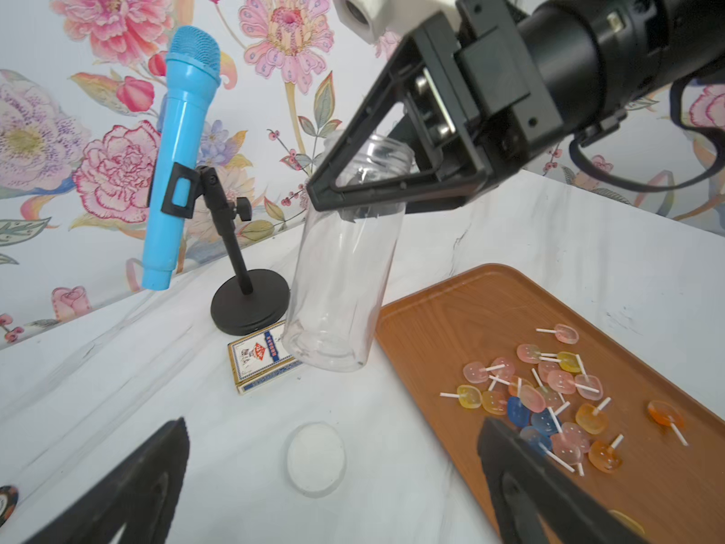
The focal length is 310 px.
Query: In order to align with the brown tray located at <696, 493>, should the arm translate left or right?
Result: It's right for the brown tray located at <696, 493>.
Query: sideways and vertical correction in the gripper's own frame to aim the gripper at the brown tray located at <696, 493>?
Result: Move 0.279 meters right and 0.165 meters down.
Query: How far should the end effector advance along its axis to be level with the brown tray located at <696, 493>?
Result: Estimated 0.072 meters.
